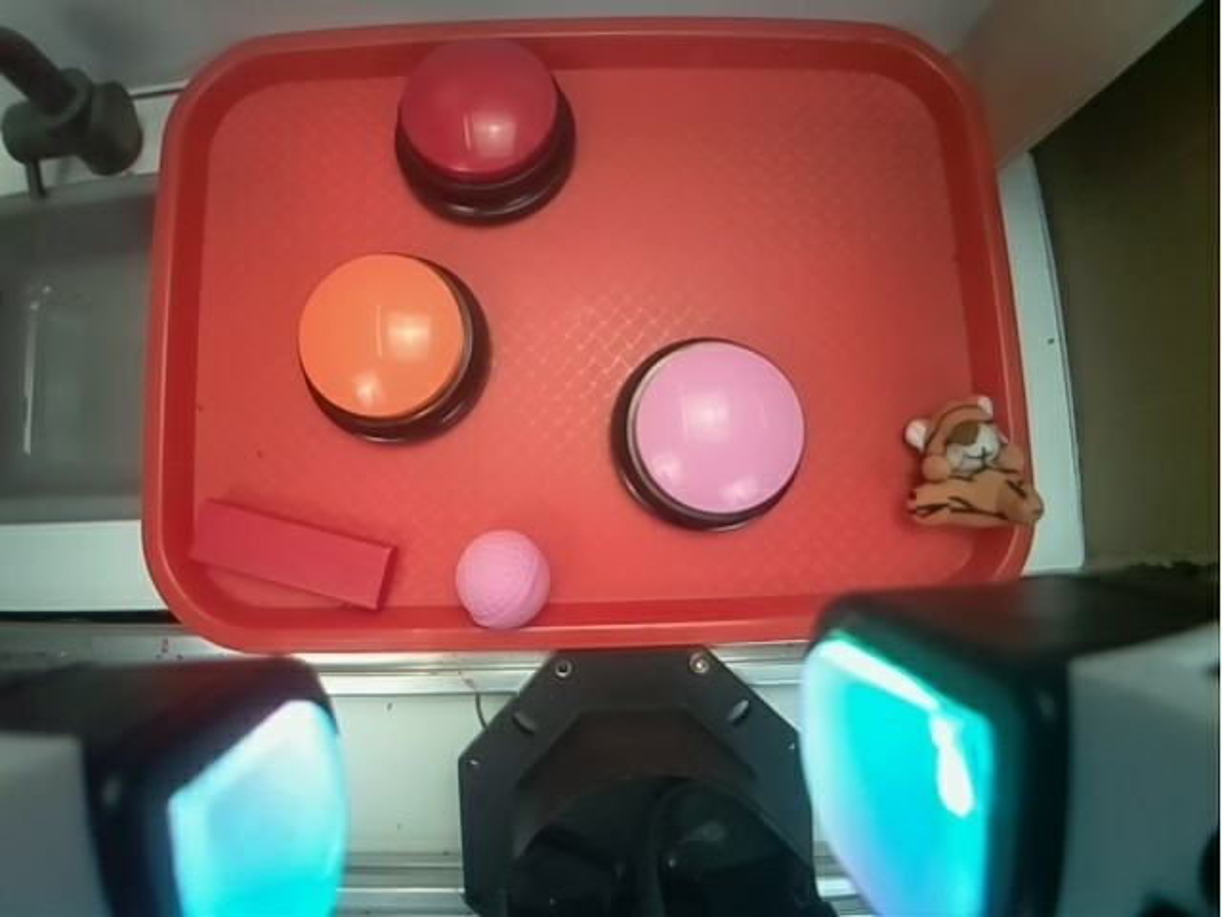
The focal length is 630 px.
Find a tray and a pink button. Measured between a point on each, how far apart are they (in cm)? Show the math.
Tray: pixel (867, 230), depth ≈ 30.5 cm
Pink button: pixel (715, 428), depth ≈ 25.8 cm
Difference in the image plane ≈ 13.4 cm
Depth difference = 30.5 − 25.8 = 4.7 cm
Distance = √(difference in the image plane² + depth difference²) = √(13.4² + 4.7²) = 14.2 cm
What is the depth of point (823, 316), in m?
0.299
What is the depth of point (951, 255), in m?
0.304
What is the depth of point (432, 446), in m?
0.290
